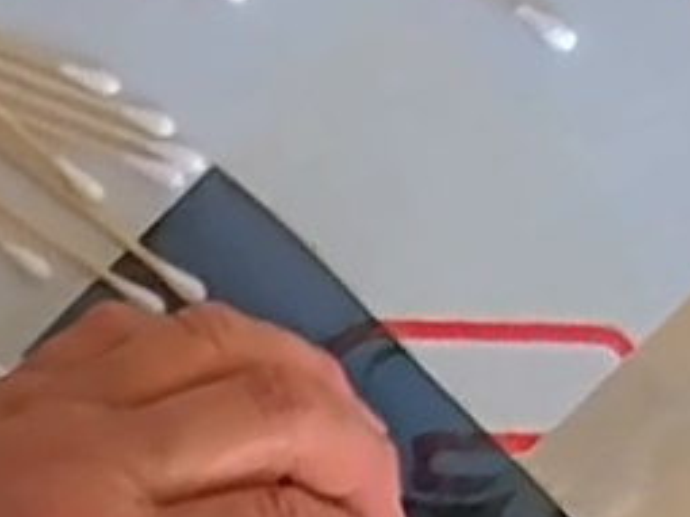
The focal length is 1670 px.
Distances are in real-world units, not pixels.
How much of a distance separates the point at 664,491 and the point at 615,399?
21 millimetres

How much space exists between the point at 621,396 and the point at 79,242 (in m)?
0.119

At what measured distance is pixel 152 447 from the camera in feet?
0.989

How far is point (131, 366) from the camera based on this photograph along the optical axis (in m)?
0.314

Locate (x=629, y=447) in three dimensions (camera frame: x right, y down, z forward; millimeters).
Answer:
(59, 40, 355)

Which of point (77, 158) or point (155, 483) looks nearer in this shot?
point (155, 483)

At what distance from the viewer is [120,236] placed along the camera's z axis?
35.6 cm

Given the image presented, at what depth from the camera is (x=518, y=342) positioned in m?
0.359

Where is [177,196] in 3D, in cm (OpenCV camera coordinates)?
(-3.6, -1.3, 35.9)

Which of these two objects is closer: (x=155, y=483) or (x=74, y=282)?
(x=155, y=483)

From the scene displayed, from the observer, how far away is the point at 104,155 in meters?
0.357

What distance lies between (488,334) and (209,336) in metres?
0.070

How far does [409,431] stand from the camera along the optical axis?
0.353 m

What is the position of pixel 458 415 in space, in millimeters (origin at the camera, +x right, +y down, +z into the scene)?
(24, 33, 355)

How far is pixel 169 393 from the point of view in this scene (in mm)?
311

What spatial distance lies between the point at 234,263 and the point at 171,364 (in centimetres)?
5.0

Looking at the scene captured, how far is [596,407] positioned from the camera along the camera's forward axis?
1.171 ft

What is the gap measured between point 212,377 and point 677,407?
0.106m

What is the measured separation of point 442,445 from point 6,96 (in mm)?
119

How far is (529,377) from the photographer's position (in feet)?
1.174
